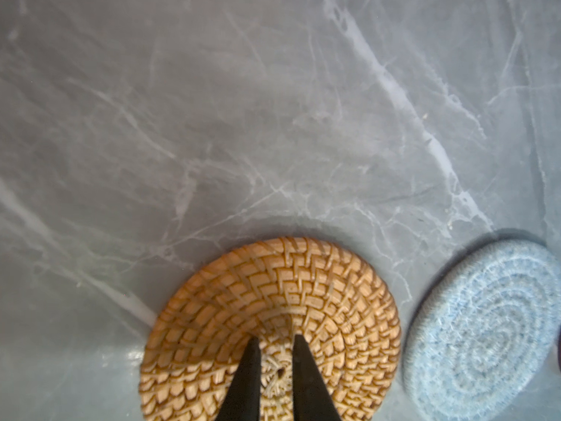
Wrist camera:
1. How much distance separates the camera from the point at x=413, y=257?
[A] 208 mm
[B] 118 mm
[B] 118 mm
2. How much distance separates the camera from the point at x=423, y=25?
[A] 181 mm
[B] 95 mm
[B] 95 mm
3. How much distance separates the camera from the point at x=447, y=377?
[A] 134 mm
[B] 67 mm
[A] 134 mm
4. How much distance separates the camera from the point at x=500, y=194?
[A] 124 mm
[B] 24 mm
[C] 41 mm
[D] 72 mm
[A] 124 mm
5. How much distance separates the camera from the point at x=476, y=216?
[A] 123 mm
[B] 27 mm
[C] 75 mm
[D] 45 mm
[A] 123 mm
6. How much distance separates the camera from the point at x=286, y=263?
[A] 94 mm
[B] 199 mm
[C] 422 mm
[A] 94 mm
